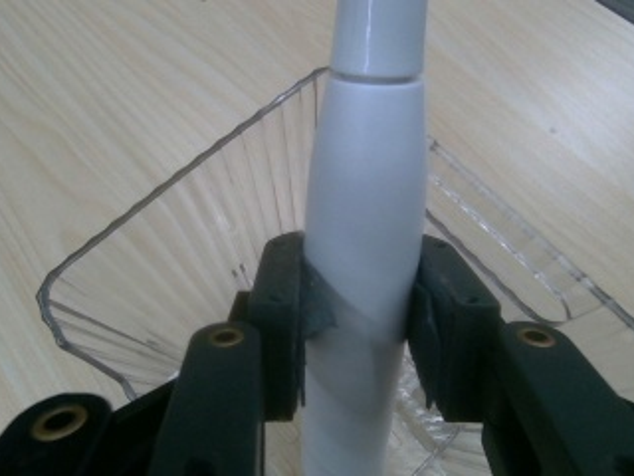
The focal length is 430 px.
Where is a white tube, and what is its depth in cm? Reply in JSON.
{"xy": [365, 201], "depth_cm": 8.0}
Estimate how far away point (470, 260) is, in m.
0.213
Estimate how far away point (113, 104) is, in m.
0.245
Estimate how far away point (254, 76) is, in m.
0.255
